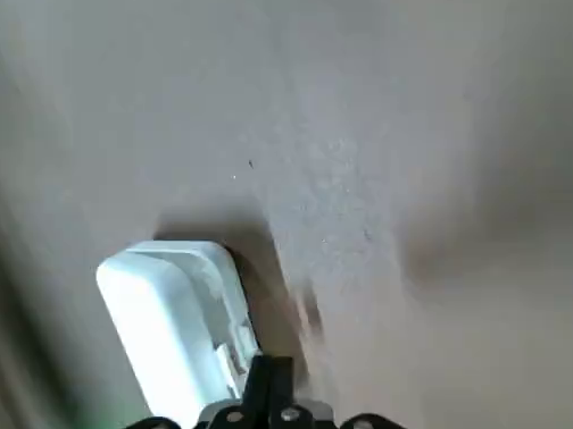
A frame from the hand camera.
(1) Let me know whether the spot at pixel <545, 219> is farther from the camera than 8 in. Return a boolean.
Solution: False
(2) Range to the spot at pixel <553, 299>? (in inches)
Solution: It's 5.9 in away.
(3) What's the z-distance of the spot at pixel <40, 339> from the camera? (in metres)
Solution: Its depth is about 0.403 m.
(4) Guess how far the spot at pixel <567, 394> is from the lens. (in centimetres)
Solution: Close to 15.9 cm.
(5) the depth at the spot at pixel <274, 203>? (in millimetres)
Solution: The spot at pixel <274, 203> sits about 200 mm away.
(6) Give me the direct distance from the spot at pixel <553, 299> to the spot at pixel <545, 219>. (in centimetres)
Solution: Straight line: 3.0 cm.
